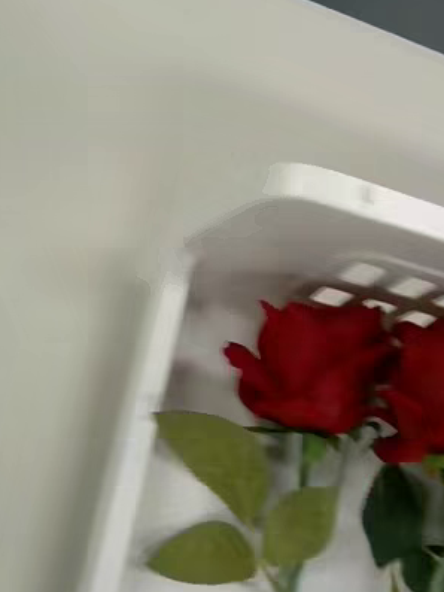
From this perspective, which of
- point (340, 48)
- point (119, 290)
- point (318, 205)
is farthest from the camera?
point (340, 48)

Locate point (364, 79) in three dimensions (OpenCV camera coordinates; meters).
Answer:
(0.089, -0.135, 0.374)

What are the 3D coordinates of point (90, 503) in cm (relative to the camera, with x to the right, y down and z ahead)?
(-6.9, 10.8, 30.0)

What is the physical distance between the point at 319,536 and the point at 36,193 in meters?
0.232

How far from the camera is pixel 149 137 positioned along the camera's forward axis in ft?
1.121

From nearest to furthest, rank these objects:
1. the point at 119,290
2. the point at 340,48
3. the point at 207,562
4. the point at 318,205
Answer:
the point at 318,205 < the point at 207,562 < the point at 119,290 < the point at 340,48

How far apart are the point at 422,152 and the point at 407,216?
16.1 cm

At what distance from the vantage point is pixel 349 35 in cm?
37.8

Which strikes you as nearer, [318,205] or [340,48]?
[318,205]

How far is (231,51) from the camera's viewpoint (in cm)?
36.0

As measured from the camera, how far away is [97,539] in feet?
0.864

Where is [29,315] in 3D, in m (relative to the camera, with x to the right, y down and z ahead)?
(-0.101, 0.011, 0.312)

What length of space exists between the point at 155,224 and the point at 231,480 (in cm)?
14.6

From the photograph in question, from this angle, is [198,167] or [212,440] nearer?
[212,440]

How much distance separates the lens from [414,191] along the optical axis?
0.366 metres

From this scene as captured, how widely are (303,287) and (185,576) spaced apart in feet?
0.503

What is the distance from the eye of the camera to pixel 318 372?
10.45 inches

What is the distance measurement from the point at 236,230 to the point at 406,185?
0.503 ft

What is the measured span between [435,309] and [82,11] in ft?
0.844

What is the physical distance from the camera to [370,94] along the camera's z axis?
1.222ft

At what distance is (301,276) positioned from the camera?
292 mm

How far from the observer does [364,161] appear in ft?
1.193

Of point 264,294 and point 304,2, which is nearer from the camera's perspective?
point 264,294
